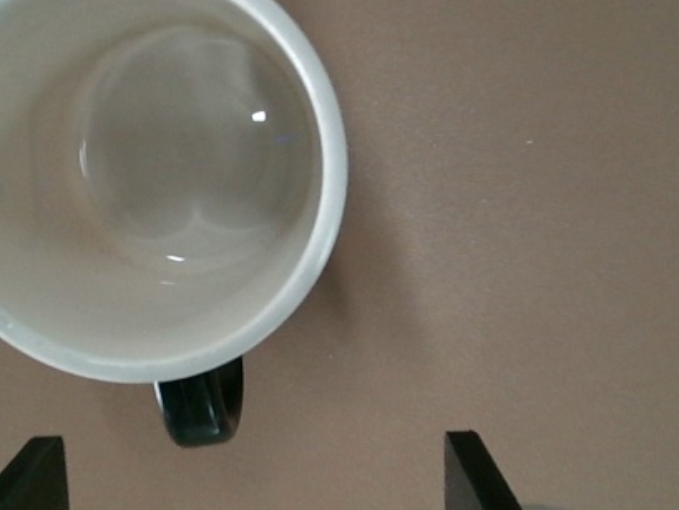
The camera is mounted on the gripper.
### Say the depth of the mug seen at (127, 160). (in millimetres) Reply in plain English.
Looks like 217 mm.

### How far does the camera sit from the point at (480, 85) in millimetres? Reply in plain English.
About 221 mm.

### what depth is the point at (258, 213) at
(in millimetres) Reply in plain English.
The point at (258, 213) sits about 223 mm away.

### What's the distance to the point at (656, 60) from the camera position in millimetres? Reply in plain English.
Somewhere near 224 mm.

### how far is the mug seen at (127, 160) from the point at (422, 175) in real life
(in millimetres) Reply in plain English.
Roughly 103 mm.

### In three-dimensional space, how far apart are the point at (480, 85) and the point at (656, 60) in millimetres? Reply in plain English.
That's roughly 62 mm.

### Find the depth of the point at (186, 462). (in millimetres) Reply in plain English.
Roughly 240 mm from the viewpoint.

